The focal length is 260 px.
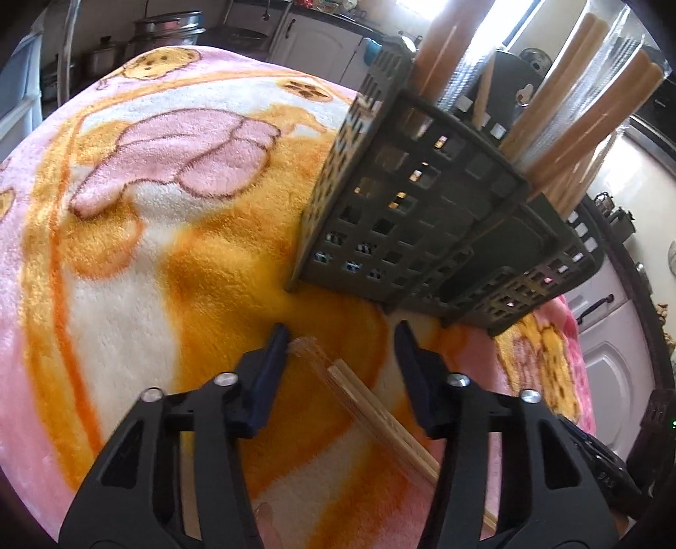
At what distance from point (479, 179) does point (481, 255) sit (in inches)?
2.04

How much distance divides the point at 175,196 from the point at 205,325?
0.08 meters

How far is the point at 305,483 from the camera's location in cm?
8.1

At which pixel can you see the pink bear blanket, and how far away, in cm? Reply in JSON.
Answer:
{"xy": [126, 237], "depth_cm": 10.4}

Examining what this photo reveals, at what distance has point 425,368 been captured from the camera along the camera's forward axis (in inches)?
3.24

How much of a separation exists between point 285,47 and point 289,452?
1576 mm

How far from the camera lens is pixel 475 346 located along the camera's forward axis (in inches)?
6.56

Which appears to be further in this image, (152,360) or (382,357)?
(382,357)

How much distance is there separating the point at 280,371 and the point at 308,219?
7.9 cm

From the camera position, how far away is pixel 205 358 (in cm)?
9.5

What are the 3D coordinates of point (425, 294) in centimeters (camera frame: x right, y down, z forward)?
(5.0, 1.4, 14.2)

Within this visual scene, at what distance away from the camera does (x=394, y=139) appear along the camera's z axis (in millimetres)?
69

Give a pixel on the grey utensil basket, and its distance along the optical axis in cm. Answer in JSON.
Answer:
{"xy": [405, 210], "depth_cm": 9.4}

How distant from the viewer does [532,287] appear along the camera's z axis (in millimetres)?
133

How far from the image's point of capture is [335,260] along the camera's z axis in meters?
0.12

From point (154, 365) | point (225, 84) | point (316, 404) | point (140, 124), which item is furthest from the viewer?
point (225, 84)

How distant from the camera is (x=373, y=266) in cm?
12.2

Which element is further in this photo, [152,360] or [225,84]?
[225,84]

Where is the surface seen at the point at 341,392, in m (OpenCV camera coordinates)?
(0.002, 0.056, 0.110)
